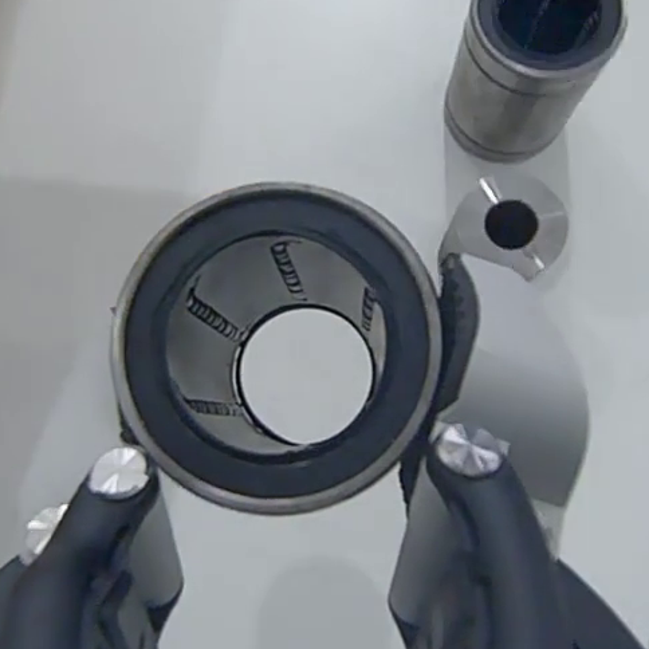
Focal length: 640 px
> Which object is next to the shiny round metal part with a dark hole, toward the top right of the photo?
The smaller metal cylinder
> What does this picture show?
A view down onto a large hollow linear bearing between dark gripper fingers, with a smaller metal cylinder and a shiny metal part with a hole nearby on a pale surface.
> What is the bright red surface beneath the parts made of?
The surface isn't red; it is a pale whitish grey, and its material isn't clear.
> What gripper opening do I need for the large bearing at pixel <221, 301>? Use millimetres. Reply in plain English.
Side to side, the width of the large bearing at pixel <221, 301> is about 51mm.
